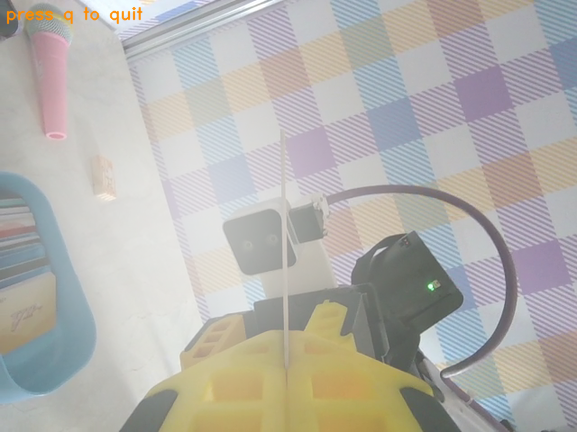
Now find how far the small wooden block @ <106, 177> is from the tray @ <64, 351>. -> 24.6 centimetres
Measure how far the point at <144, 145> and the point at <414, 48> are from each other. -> 56.4 centimetres
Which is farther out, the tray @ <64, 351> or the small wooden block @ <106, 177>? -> the small wooden block
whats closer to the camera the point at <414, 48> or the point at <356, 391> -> the point at <356, 391>
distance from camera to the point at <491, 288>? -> 68.9 centimetres
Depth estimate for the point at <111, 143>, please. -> 56.7 centimetres
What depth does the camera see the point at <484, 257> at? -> 69.1 centimetres
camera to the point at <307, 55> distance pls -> 73.0 centimetres
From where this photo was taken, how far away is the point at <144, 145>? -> 67.1 centimetres
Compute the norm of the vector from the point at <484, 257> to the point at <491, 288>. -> 6.3 centimetres
